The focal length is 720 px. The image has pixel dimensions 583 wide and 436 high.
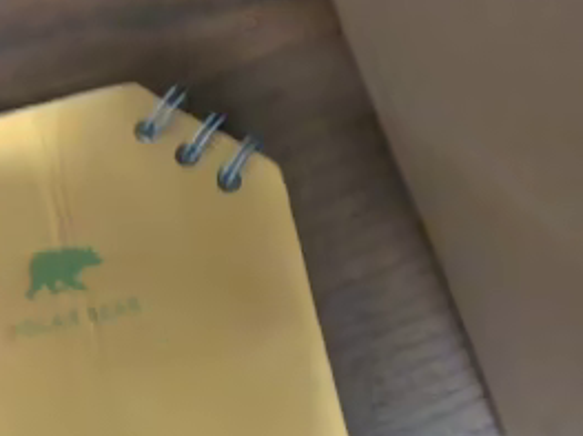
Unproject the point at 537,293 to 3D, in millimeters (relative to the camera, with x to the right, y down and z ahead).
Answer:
(34, 11, 108)

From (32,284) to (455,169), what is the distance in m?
0.072

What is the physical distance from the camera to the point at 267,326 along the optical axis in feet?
0.402

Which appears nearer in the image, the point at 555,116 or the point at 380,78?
the point at 555,116

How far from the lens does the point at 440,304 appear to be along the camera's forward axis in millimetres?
143

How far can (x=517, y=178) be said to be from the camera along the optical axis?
0.333 feet

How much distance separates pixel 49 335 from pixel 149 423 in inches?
0.88

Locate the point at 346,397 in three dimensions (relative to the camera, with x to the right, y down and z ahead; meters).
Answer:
(0.010, 0.034, 0.138)

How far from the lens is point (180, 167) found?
125 mm

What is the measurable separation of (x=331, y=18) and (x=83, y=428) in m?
0.092

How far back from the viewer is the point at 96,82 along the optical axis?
0.140m

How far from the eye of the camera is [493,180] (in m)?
0.109

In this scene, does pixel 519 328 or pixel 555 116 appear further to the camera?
pixel 519 328

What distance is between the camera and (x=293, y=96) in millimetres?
145

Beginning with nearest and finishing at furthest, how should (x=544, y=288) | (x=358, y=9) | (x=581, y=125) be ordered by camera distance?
(x=581, y=125) → (x=544, y=288) → (x=358, y=9)

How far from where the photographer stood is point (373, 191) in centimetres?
14.4

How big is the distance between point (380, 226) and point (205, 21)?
54mm
